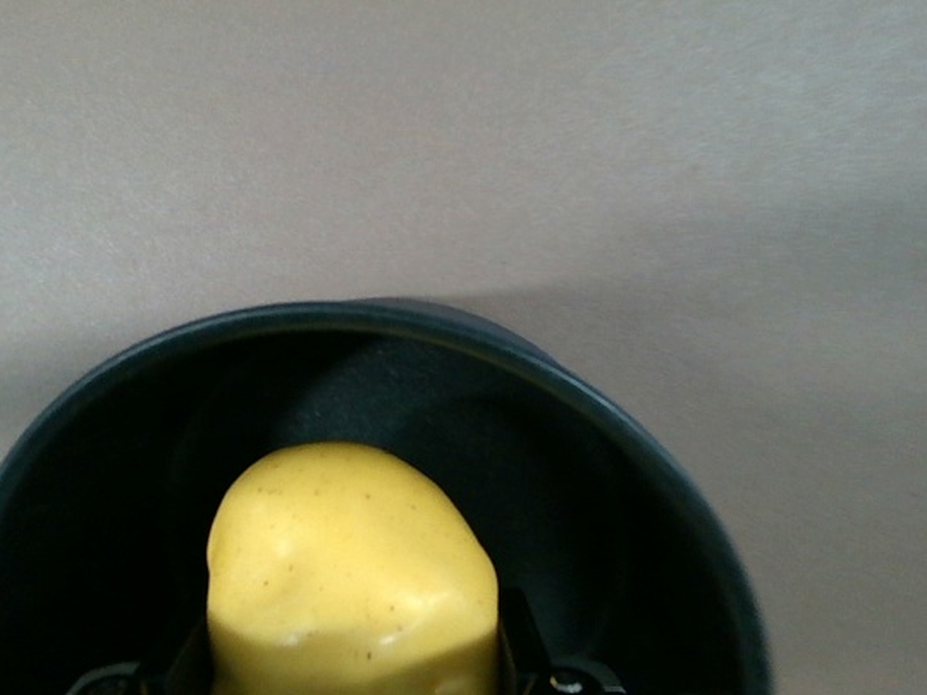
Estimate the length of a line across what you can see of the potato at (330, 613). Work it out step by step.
Actual size ≈ 6.2 cm
Endpoints: (208, 612), (495, 615)
Size in the image = √((495 - 208)² + (615 - 612)²) = 287 px
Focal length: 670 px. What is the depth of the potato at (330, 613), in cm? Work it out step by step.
Depth = focal length · actual size / size in the image = 670 · 6.2 / 287 = 14.5 cm
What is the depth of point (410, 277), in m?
0.201
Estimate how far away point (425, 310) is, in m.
0.158
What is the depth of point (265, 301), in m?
0.207
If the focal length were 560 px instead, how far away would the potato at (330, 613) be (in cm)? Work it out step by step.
Depth = focal length · actual size / size in the image = 560 · 6.2 / 287 = 12.1 cm
